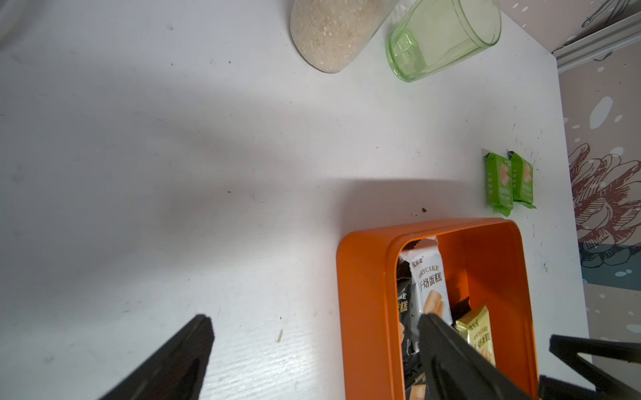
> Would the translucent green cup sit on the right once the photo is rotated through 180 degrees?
no
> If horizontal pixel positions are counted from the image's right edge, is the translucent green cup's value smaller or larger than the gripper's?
smaller
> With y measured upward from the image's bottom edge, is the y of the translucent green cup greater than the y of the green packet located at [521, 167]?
yes
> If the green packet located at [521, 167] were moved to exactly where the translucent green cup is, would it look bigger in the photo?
yes
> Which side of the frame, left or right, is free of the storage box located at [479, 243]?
left
